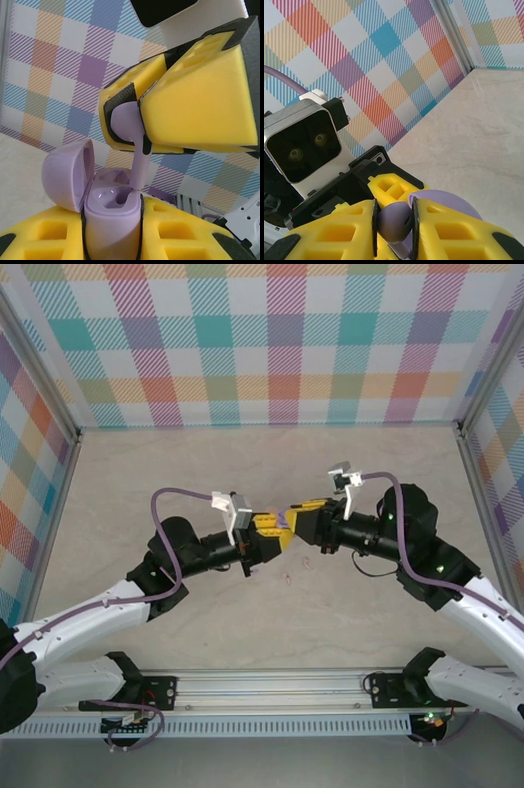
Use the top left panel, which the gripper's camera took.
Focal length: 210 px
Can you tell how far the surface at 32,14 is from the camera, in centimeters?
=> 65.8 centimeters from the camera.
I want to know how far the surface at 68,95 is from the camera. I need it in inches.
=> Depth: 28.1 inches.
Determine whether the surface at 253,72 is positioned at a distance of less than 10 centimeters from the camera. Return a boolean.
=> True
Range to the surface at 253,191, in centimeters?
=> The camera is 68.8 centimeters from the surface at 253,191.
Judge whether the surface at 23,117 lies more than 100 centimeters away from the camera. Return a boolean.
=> False
